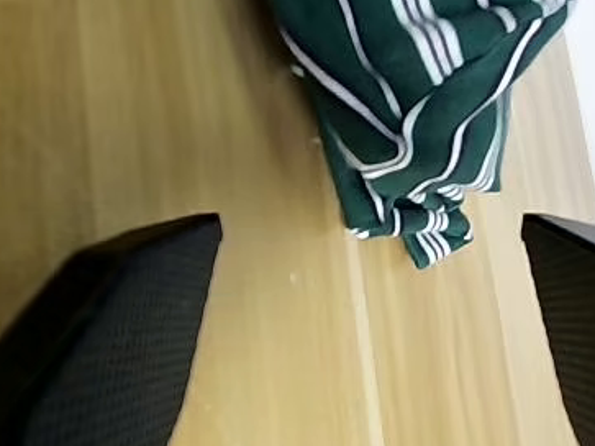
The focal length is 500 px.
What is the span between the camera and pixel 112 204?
0.365ft

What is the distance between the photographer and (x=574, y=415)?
0.266 feet

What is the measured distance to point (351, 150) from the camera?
0.517ft

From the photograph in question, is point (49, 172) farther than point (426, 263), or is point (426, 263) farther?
point (426, 263)

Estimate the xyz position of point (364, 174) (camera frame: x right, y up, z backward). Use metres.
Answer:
(0.023, 0.016, -0.164)

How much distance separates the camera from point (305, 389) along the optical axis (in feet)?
0.51

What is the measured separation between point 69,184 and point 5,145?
0.01m

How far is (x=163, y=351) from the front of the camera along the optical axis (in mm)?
80

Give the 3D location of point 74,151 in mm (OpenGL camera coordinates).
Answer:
(-46, 15, -106)

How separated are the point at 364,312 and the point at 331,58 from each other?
0.309 feet

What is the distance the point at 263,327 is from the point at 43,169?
72 millimetres

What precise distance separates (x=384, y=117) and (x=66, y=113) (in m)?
0.08

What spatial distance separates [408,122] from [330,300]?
6.7 cm

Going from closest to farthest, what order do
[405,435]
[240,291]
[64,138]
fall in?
[64,138], [240,291], [405,435]

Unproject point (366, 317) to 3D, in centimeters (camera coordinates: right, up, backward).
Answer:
(2.6, -3.5, -18.8)

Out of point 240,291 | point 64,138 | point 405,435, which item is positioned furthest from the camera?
point 405,435

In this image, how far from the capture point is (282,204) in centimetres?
15.7

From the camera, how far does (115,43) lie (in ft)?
0.38

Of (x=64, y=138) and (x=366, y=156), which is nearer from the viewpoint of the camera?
(x=64, y=138)

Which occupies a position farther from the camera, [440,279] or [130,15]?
[440,279]

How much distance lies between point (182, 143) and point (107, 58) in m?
0.03

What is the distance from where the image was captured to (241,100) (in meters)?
0.15

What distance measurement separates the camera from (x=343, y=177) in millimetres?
169
